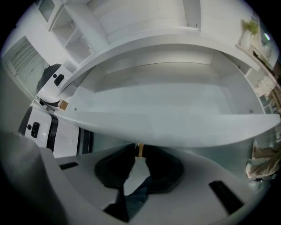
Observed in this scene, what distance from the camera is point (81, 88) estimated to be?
0.208 metres

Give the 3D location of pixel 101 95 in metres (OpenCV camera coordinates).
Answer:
(-0.155, -0.067, 0.239)

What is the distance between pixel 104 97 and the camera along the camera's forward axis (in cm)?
22.6

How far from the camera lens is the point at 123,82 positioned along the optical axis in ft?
0.707

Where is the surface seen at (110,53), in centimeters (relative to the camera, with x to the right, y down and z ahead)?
(-5.7, -11.1, 9.5)

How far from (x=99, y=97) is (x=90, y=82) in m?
0.087

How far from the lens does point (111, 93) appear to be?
0.220 metres

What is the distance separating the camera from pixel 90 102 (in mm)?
250

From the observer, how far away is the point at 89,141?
836 mm

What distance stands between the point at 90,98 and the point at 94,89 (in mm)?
50

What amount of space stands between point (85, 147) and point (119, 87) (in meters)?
1.117

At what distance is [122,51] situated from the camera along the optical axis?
9.1 centimetres

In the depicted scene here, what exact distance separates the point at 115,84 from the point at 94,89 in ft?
0.387

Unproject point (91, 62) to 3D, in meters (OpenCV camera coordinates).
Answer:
(-0.111, -0.113, 0.110)

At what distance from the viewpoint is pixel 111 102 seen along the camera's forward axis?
20.1 cm

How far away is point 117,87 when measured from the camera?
22.2 centimetres
